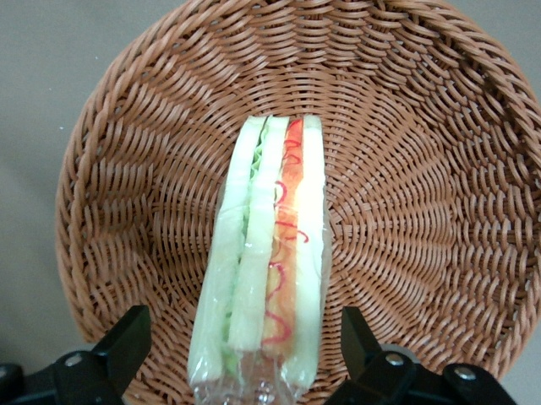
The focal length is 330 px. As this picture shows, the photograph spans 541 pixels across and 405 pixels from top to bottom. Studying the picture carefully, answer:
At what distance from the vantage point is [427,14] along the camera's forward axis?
0.176m

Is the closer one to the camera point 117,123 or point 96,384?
point 96,384

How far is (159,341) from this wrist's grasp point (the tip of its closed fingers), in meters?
0.088

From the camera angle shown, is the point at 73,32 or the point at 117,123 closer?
the point at 117,123

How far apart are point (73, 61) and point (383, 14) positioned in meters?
0.199

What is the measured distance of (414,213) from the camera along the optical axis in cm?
23.3

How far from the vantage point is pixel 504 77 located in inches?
7.20

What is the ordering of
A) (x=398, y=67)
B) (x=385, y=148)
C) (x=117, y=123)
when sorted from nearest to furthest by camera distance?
1. (x=117, y=123)
2. (x=398, y=67)
3. (x=385, y=148)

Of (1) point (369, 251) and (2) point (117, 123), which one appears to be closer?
(2) point (117, 123)

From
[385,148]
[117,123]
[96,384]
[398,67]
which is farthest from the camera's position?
[385,148]

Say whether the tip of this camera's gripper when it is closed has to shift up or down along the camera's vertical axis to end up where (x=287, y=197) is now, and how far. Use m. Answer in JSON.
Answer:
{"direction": "up", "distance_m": 0.057}

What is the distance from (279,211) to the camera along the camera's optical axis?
0.153m

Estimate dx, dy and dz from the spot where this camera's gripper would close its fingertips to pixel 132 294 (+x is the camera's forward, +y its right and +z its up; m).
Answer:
(0.048, -0.079, -0.005)

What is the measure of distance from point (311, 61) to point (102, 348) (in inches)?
7.75

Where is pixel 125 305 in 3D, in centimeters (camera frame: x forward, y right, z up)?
(20.6, -9.3, -6.3)

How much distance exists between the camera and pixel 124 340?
0.123 m

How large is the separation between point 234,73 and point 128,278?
0.150m

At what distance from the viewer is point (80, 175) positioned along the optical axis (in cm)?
18.0

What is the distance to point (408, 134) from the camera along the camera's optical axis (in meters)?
0.228

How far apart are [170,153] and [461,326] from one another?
0.231m

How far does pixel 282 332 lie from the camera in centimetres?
12.4

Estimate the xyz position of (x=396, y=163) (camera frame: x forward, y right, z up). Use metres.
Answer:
(0.230, 0.087, 0.031)

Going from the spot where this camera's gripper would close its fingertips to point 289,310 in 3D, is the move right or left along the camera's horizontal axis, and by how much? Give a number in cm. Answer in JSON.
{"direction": "right", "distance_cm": 1.9}

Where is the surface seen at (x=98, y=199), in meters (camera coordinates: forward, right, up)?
(0.193, -0.103, 0.004)

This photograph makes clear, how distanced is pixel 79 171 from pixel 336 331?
20.0cm

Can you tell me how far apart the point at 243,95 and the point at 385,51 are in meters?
0.094

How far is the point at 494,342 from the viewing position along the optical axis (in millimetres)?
208
